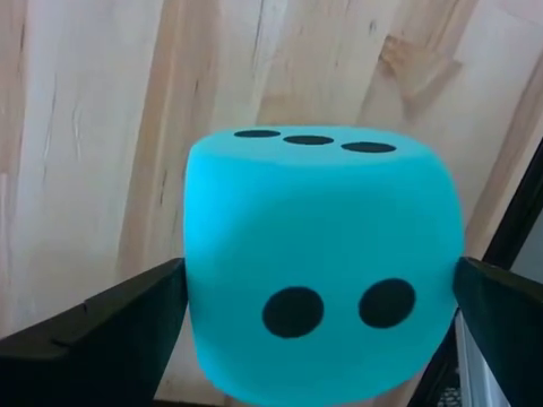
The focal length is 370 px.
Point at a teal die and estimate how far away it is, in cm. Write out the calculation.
Location: (320, 254)
Edges: (187, 266), (454, 266)
Span in pixels = 454 − 187 = 267 px
True span ≈ 7.6 cm
Distance from the camera = focal length × true span / span in pixels = 370 × 7.6 / 267 = 10.5 cm
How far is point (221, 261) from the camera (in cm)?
9.5
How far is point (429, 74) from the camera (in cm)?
15.9
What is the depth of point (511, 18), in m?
0.16
